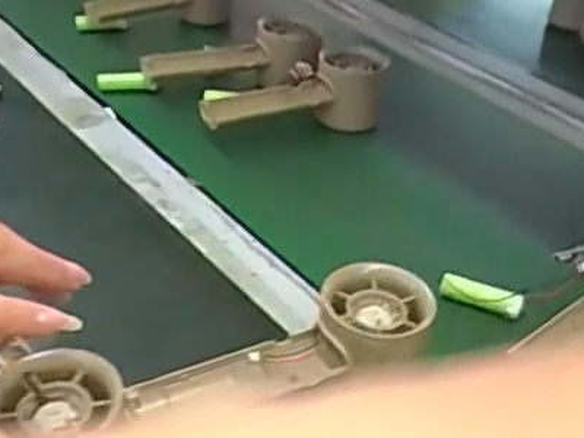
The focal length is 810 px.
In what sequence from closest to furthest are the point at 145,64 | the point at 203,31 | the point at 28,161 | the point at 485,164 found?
the point at 28,161 → the point at 145,64 → the point at 485,164 → the point at 203,31

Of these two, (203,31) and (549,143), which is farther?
(203,31)

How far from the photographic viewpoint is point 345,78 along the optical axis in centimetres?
65.6

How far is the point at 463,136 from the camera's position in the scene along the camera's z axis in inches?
29.40

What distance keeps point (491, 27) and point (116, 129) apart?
3.167 feet

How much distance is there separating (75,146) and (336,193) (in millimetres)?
299

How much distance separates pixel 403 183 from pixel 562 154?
5.87 inches

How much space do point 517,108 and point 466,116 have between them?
0.04 meters

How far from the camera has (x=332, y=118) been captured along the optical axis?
67.4 centimetres

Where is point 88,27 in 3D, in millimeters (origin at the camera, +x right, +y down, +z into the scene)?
(-204, -192, 813)

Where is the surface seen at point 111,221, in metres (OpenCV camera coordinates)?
(-0.128, 0.002, 0.577)

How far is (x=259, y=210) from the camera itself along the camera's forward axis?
2.792 ft

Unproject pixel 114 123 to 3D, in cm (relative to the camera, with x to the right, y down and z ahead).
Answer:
(-14.4, -7.8, 66.1)

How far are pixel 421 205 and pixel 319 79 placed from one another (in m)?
0.20

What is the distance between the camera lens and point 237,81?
0.72 metres

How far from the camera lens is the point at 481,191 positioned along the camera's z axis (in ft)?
2.59

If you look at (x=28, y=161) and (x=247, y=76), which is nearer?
(x=28, y=161)

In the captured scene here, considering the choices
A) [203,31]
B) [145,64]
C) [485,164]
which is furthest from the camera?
[203,31]

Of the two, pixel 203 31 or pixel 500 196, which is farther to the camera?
pixel 203 31

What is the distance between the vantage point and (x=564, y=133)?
0.73 m

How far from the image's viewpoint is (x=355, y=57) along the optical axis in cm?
65.3

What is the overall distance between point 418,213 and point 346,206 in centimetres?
7.2

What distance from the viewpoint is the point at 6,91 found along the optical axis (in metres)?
0.65
